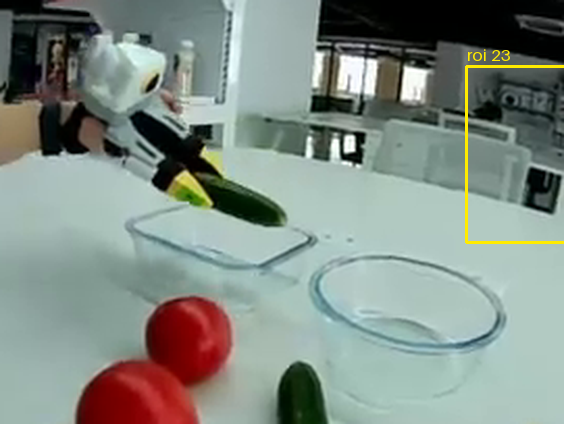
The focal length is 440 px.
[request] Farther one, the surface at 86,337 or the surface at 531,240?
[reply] the surface at 531,240
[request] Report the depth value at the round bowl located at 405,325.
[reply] 42.3 centimetres
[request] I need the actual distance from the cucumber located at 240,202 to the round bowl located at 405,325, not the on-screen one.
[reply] 20.8 centimetres
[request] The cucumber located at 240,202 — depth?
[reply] 43.4 centimetres
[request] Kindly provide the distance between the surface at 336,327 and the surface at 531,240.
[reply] 63.2 centimetres
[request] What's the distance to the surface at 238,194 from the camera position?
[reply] 43.6 centimetres
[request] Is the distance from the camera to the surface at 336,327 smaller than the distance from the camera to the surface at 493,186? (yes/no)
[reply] yes
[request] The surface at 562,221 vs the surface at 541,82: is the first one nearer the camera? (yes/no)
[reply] yes
